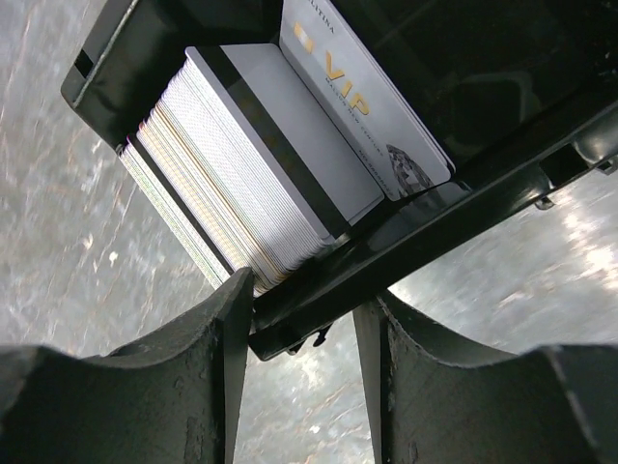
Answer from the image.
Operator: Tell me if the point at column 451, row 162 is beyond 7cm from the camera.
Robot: Yep.
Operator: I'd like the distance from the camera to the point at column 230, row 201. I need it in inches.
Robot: It's roughly 6in from the lens.
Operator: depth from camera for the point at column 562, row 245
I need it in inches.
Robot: That's 6in.
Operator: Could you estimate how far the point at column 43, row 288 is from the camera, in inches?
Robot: Looks like 12in.
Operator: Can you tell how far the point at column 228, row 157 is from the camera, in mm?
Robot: That's 142mm.
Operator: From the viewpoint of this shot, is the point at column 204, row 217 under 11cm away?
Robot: Nope.
